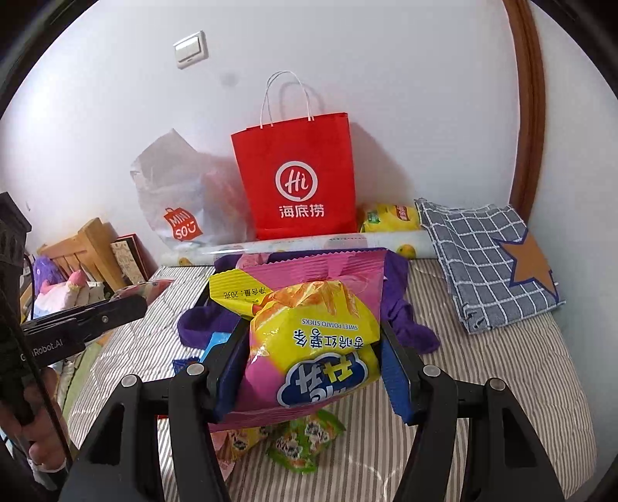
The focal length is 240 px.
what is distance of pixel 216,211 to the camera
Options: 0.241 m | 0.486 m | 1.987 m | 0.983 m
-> 0.486 m
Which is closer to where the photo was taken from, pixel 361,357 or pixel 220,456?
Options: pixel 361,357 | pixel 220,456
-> pixel 361,357
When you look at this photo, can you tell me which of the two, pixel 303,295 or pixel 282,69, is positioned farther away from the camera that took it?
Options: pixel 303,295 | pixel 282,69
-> pixel 282,69
